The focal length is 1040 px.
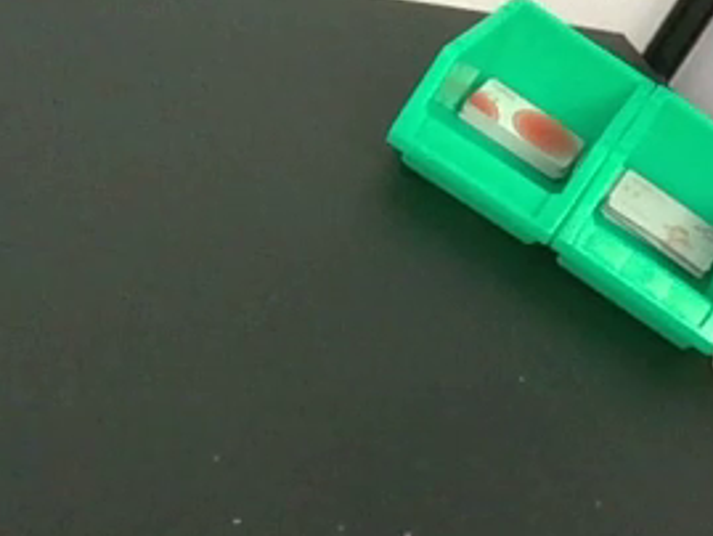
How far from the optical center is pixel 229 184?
0.59 meters

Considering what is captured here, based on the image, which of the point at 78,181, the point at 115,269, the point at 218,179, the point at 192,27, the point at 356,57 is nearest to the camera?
the point at 115,269

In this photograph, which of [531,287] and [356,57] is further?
[356,57]

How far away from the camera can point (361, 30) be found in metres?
0.79

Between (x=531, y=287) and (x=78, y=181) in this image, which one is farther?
(x=531, y=287)

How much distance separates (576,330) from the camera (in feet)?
2.02

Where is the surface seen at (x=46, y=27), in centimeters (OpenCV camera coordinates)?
(-17.9, -13.9, 63.8)

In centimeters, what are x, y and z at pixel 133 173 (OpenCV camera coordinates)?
(-11.6, -4.9, 57.1)

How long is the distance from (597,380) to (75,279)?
0.946ft

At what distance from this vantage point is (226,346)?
506 millimetres

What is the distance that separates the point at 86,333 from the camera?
481mm

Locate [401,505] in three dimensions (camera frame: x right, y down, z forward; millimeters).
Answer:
(21, 109, 474)

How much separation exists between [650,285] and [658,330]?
0.113 feet

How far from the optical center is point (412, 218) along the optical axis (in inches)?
24.96

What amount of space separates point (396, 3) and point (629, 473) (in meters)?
0.45

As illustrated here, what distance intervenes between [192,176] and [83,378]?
16.0cm

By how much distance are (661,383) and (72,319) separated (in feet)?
1.10

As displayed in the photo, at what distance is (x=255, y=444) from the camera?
0.47m

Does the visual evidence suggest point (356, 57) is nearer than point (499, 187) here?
No

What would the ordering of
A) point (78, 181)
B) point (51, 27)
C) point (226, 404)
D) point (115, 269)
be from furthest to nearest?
point (51, 27) > point (78, 181) > point (115, 269) > point (226, 404)

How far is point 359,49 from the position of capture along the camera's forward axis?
0.76 metres

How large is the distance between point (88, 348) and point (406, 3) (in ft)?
1.56

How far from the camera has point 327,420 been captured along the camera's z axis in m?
0.49
